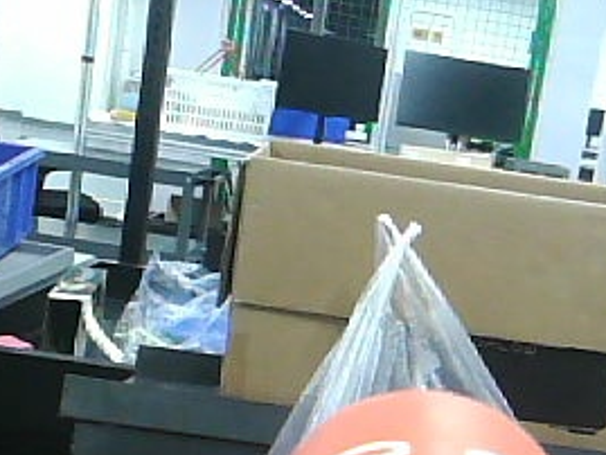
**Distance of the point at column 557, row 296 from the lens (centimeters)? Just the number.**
93.7

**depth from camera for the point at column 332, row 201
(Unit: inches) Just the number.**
36.1

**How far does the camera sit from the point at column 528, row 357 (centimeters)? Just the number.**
95.1

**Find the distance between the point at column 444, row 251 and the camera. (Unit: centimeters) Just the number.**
92.8

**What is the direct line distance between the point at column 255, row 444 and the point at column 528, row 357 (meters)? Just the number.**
0.246

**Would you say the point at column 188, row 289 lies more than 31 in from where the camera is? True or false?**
True.

